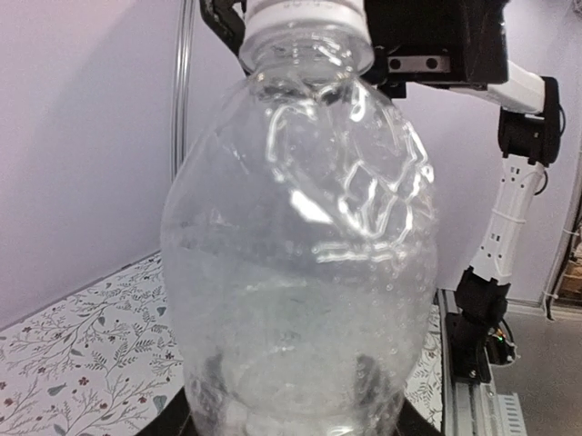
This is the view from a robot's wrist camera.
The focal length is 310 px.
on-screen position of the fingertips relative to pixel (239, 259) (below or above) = below
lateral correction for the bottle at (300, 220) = right by 2 mm
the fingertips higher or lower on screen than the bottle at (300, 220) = lower
